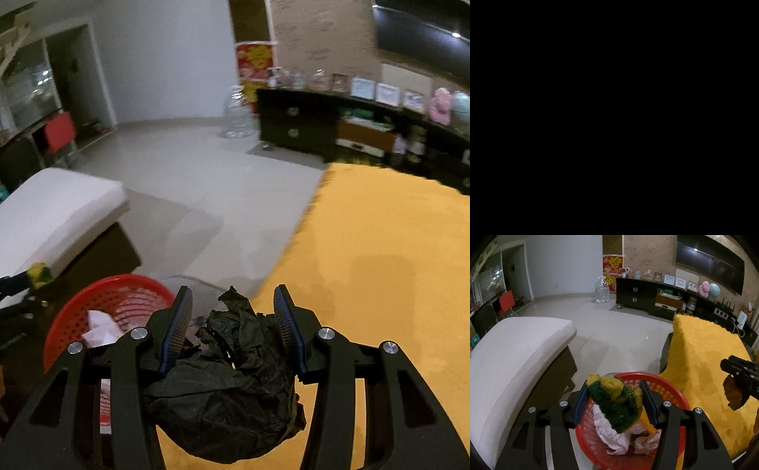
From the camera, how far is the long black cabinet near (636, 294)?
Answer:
120.4 centimetres
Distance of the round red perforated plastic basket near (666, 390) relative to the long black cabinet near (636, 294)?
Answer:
129.1 centimetres
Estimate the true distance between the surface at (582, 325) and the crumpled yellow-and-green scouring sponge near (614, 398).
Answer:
116.6 centimetres
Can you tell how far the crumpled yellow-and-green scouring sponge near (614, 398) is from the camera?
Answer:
9.2 centimetres
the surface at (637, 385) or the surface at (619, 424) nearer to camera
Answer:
The surface at (619, 424)
